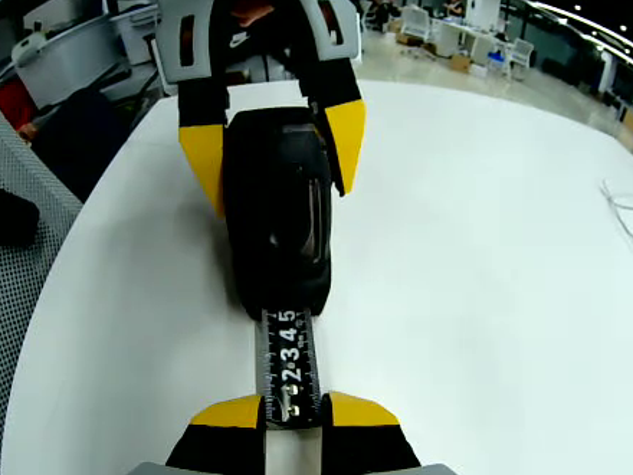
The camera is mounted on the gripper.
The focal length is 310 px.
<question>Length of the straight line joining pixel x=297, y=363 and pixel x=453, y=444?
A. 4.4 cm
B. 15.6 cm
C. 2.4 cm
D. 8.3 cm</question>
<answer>D</answer>
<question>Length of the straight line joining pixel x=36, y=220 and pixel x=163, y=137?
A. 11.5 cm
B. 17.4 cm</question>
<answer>B</answer>
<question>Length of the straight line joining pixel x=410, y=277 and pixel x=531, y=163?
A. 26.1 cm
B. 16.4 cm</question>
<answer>A</answer>
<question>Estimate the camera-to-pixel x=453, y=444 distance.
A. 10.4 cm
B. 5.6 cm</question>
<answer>A</answer>
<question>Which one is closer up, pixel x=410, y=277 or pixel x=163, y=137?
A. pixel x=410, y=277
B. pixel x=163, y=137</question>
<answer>A</answer>
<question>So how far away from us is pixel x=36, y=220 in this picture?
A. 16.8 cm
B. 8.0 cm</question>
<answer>A</answer>
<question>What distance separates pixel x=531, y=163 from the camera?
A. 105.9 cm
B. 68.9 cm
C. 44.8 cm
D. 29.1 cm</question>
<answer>D</answer>
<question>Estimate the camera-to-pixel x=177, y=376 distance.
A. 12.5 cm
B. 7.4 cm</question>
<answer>A</answer>
